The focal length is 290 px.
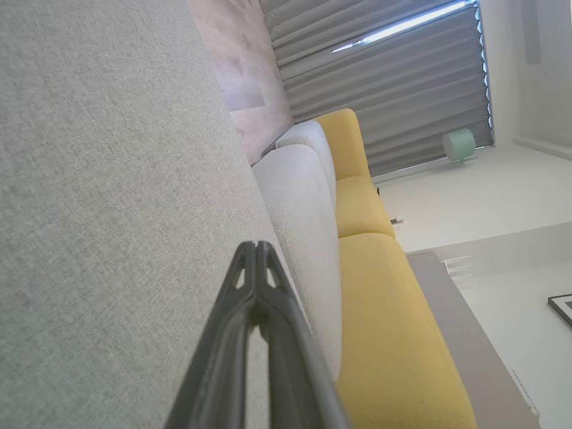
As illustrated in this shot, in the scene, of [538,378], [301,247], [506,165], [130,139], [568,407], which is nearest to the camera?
[130,139]

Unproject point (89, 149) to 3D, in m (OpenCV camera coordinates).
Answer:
(-0.098, -0.033, 0.136)

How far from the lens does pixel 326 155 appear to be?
6.950 ft

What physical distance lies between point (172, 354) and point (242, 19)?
2.530m

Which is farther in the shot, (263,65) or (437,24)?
(437,24)

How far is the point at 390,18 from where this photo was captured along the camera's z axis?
308.6 centimetres

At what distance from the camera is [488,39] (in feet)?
9.897

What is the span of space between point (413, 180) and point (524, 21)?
169.0 centimetres

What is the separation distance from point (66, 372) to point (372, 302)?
1200 millimetres

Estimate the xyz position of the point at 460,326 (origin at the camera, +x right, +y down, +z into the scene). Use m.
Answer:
(0.779, 0.503, 1.359)

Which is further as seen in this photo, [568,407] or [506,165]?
[506,165]

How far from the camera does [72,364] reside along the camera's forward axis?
0.343 ft

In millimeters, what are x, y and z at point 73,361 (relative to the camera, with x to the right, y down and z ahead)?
(-86, 60, 105)

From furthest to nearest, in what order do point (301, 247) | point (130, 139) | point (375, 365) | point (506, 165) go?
point (506, 165), point (375, 365), point (301, 247), point (130, 139)

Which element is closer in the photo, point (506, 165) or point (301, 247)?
point (301, 247)

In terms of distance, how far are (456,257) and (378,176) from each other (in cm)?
184.6

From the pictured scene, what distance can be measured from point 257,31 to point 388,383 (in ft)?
9.193

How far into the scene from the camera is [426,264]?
1.850 m

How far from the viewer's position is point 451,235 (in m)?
2.030

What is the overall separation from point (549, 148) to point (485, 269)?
1644mm

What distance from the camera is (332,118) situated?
9.090ft

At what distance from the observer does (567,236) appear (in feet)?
5.977

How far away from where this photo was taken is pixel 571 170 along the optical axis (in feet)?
7.751
